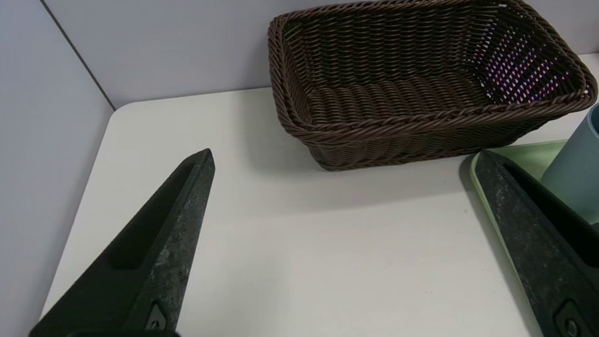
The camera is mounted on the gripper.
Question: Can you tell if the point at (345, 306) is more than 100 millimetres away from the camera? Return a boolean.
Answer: True

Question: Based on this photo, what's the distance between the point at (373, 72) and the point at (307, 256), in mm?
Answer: Around 260 millimetres, point to point.

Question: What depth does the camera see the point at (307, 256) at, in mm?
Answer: I'd estimate 334 millimetres.

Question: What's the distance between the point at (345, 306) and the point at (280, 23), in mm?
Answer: 306 millimetres or so.

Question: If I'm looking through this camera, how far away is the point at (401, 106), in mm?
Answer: I'd say 433 millimetres.

